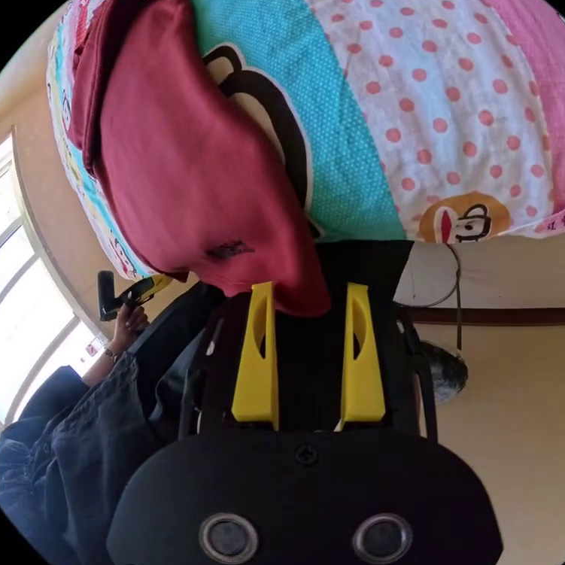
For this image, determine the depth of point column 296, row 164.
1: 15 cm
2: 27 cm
1: 15 cm
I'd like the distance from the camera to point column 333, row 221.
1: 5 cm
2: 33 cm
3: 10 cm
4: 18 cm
4: 18 cm
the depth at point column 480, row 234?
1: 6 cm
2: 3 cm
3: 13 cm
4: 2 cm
3: 13 cm
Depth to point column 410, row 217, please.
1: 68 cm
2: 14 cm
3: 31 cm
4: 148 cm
2: 14 cm
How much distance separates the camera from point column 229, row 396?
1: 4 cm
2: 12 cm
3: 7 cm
3: 7 cm
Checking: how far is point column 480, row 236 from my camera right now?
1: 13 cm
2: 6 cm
1: 13 cm
